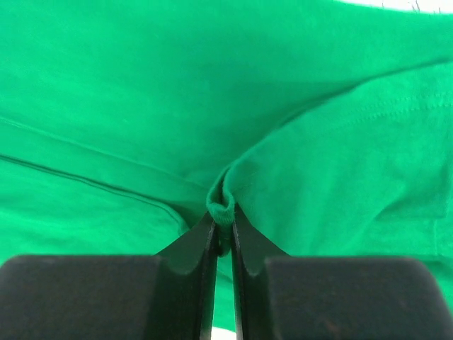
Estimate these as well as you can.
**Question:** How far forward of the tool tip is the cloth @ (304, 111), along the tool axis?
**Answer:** Estimated 5.5 centimetres.

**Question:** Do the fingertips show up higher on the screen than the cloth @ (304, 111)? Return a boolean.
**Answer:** False.

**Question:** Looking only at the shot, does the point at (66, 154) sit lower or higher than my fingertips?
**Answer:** The point at (66, 154) is higher in the shot.

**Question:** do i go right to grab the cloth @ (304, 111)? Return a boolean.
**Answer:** True

